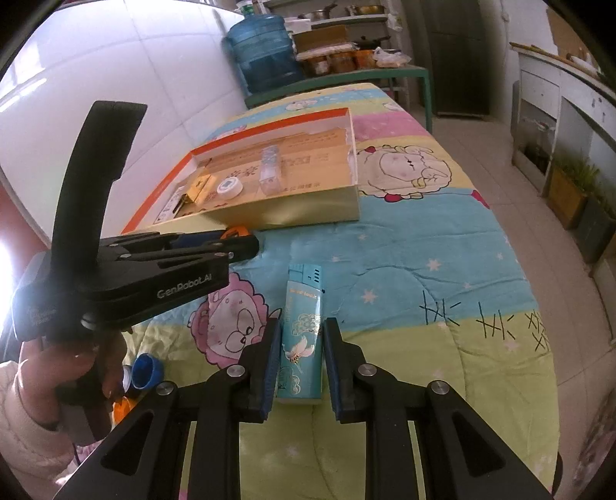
the spot at pixel (464, 180)-the spot at pixel (282, 408) closer to camera: spot at pixel (282, 408)
nearer the camera, the spot at pixel (414, 352) or the spot at pixel (392, 272): spot at pixel (414, 352)
sensor-to-spot at pixel (429, 290) distance (centimeters): 13
